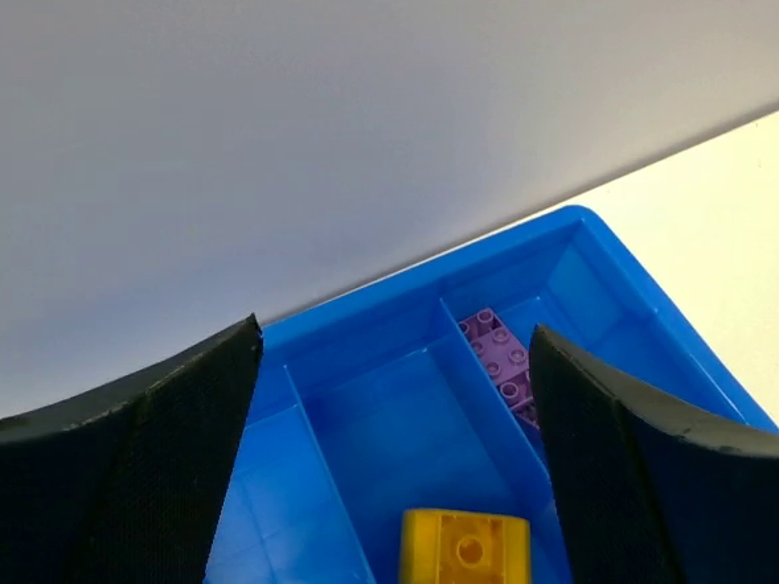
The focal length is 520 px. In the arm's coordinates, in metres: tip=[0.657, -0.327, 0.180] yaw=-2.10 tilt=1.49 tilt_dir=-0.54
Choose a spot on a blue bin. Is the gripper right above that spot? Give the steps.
Blue bin: pixel (380, 419)
Spot straight below the gripper: (382, 465)
Error right in the picture ~ -0.002 m
Error up in the picture ~ 0.025 m
Picture right, in the arm's axes = (cos(yaw), sin(yaw)) = (cos(-2.10), sin(-2.10)) = (-0.505, -0.863)
Picture up, in the arm's axes = (-sin(yaw), cos(yaw)) = (0.863, -0.505)
Move = error right * picture right + error up * picture up = -0.002 * (-0.505, -0.863) + 0.025 * (0.863, -0.505) = (0.023, -0.011) m
New position = tip + move = (0.657, -0.327) + (0.023, -0.011) = (0.680, -0.338) m
Length of the move = sqrt(0.023**2 + (-0.011)**2) = 0.025 m
Lined up (within 0.02 m)? 0.025 >= 0.02, so no
